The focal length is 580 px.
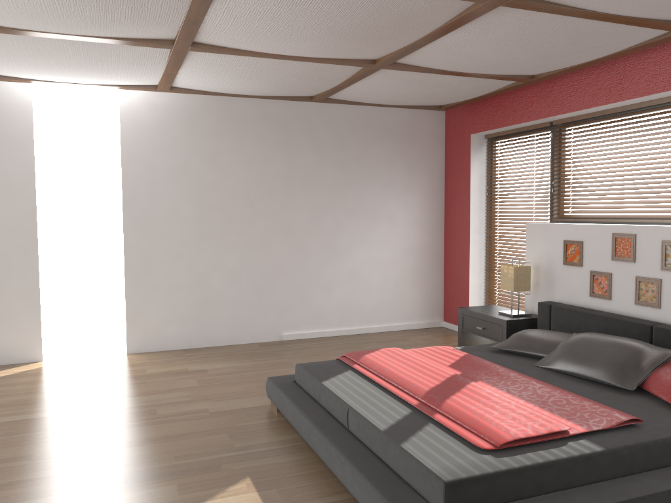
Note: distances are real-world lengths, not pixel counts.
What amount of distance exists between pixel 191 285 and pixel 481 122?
3.29 meters

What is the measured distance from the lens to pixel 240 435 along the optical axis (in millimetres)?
3409

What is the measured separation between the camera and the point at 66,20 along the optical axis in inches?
122

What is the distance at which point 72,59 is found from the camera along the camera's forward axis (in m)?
3.89

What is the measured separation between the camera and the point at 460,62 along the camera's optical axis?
405 centimetres

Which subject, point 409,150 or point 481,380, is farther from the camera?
point 409,150

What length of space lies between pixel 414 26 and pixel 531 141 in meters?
2.53

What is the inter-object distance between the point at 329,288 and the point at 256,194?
4.09 feet

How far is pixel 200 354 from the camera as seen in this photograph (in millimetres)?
5357

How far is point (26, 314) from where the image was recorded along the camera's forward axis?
5.07m

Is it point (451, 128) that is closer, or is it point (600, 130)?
point (600, 130)

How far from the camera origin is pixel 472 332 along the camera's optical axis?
5146 mm

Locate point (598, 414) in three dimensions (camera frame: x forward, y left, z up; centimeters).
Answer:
(273, -124, -77)

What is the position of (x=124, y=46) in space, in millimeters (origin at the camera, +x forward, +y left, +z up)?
(3715, 1347, 1313)

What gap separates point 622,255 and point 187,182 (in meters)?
3.77

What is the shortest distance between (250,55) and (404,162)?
2.75m

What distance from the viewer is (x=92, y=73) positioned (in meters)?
4.21

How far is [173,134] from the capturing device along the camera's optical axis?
214 inches

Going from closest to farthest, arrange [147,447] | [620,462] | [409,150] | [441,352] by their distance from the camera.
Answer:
[620,462] → [147,447] → [441,352] → [409,150]

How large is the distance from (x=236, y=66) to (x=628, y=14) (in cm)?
251

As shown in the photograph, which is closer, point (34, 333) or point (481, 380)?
point (481, 380)

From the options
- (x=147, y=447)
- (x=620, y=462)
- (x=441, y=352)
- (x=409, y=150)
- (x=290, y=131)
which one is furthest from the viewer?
(x=409, y=150)

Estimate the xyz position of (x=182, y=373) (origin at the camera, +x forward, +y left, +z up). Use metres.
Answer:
(4.73, 1.24, -0.99)
